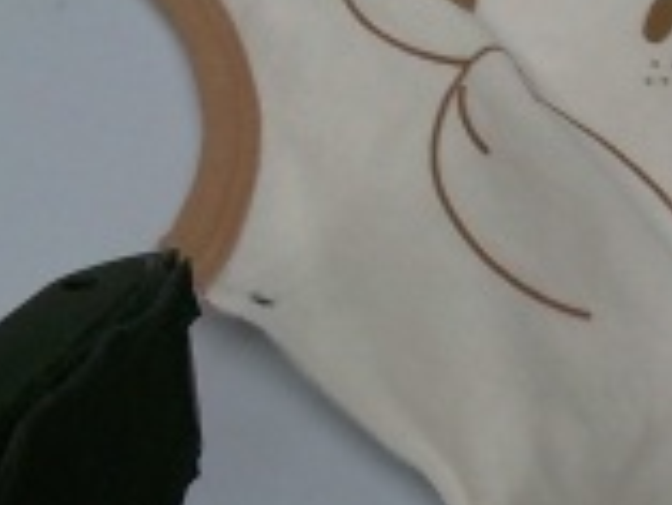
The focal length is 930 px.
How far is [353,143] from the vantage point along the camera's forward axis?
7.56 inches

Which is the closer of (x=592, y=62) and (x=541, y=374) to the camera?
(x=541, y=374)

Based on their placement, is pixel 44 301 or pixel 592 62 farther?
pixel 592 62

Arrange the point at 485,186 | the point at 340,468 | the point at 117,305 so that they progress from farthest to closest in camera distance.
the point at 485,186
the point at 340,468
the point at 117,305

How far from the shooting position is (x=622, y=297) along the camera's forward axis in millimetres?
166

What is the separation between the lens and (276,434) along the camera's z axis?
166 millimetres

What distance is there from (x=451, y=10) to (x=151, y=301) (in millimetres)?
131

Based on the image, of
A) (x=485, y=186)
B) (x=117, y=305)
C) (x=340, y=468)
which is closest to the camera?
(x=117, y=305)

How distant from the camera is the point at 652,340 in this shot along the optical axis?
161 millimetres

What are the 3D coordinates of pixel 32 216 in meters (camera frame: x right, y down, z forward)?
(-0.057, -0.007, 0.196)

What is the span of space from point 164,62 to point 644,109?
3.99 inches

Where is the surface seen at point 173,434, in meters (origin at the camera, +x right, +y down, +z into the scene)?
(-0.015, 0.018, 0.093)

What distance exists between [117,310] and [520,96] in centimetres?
12.2

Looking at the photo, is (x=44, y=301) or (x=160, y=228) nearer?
(x=44, y=301)

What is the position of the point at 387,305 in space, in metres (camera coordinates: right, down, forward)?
(0.010, 0.010, 0.174)

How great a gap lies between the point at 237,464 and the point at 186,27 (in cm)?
9.5

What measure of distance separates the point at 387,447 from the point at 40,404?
3.68 inches

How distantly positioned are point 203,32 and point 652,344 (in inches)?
4.51

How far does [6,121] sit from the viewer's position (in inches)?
8.20

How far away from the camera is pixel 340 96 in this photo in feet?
0.650

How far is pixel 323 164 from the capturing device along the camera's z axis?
191 millimetres

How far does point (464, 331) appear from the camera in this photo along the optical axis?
16.9cm

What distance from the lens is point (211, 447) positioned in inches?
6.59
